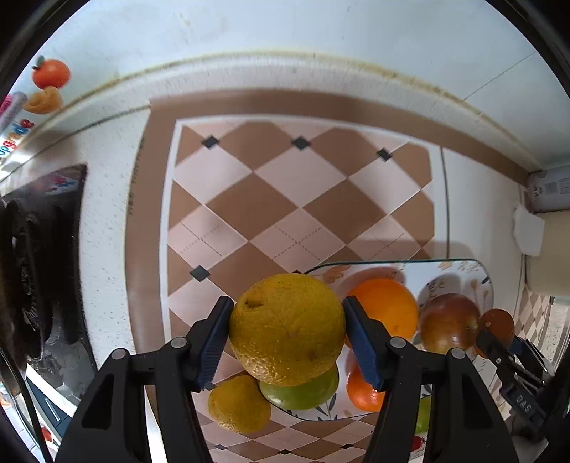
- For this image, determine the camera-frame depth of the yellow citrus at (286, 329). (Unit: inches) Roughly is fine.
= 3
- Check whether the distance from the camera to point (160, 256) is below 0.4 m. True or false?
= true
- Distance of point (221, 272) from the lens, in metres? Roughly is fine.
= 0.18
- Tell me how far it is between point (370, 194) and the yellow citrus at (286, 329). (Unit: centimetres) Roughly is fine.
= 15
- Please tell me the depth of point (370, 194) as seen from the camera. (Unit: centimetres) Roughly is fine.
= 19
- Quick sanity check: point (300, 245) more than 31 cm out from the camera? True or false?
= false
